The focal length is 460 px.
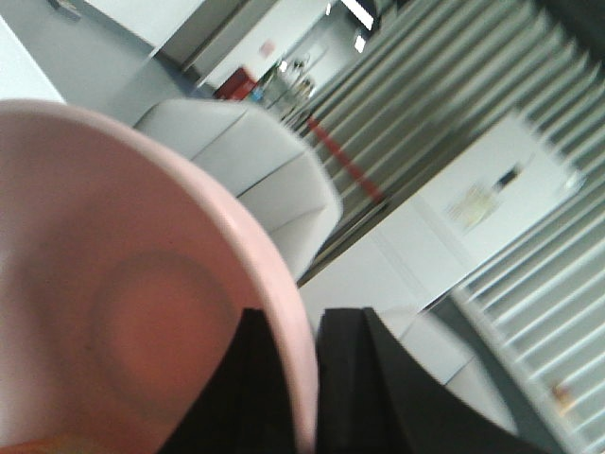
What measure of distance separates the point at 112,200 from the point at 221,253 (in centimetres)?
3.7

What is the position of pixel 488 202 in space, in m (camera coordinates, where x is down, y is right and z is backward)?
(-0.083, 1.085, -2.769)

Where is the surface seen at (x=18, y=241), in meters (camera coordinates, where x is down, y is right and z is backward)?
(0.008, -0.090, -0.146)

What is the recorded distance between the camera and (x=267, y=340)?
0.096 m

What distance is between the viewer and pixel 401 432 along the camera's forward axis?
6.9 cm

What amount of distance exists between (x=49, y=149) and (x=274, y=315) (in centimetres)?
7.9

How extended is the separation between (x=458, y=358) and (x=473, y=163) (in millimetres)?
1997

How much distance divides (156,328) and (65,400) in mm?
36

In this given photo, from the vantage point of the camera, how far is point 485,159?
278.0 cm

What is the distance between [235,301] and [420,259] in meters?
2.830

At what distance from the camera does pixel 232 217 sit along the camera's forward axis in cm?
9.3

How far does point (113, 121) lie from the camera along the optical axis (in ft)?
0.338

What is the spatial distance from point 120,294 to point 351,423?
105mm

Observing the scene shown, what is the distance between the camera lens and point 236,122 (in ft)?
3.500

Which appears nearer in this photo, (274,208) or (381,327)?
(381,327)

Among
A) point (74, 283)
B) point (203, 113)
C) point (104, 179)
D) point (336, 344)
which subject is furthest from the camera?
point (203, 113)

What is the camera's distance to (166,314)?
0.154m

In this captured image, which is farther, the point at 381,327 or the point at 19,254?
the point at 19,254

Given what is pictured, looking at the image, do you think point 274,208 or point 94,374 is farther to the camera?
point 274,208

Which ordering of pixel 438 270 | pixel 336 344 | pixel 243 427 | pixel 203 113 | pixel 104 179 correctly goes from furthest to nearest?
pixel 438 270
pixel 203 113
pixel 104 179
pixel 336 344
pixel 243 427

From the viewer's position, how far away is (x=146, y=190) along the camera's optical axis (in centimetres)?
13.3

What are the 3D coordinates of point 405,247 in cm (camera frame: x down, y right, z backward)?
(19.1, 62.0, -289.8)

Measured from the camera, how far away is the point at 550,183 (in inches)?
105.36
